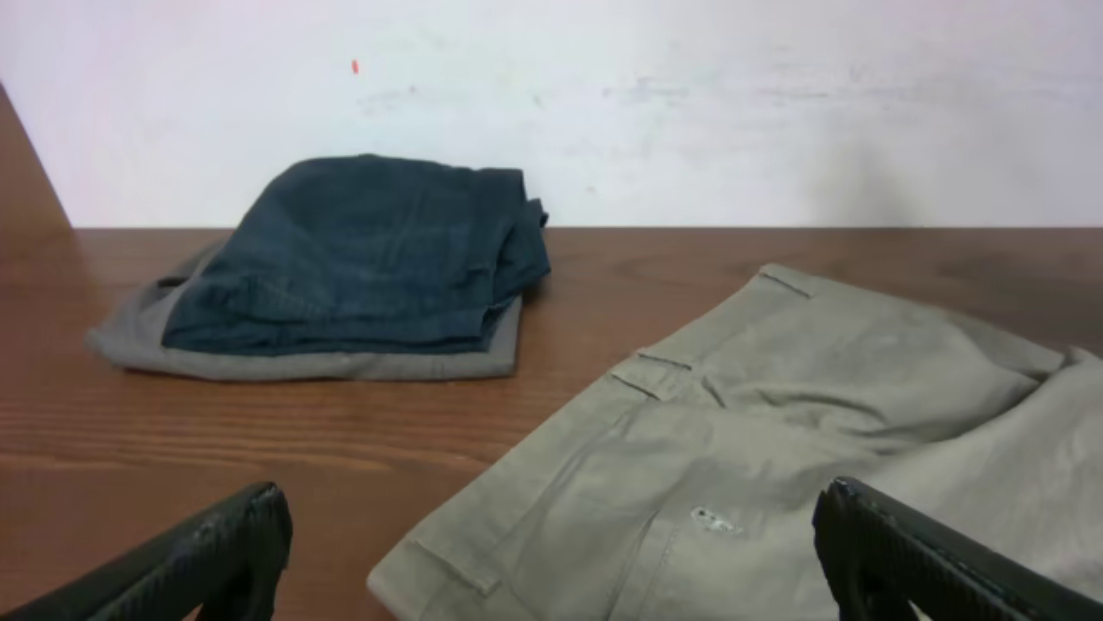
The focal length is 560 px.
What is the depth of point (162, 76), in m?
0.531
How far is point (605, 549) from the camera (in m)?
0.247
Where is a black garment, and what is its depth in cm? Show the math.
Location: (381, 256)
Edge pixels: (218, 256), (546, 252)
Apparent span = √((546 − 218)² + (256 − 252)²) = 328 px
True span ≈ 24.6 cm
Distance from the camera = focal length × true span ÷ apparent span = 560 × 24.6 ÷ 328 = 42.0 cm
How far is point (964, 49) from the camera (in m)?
0.520
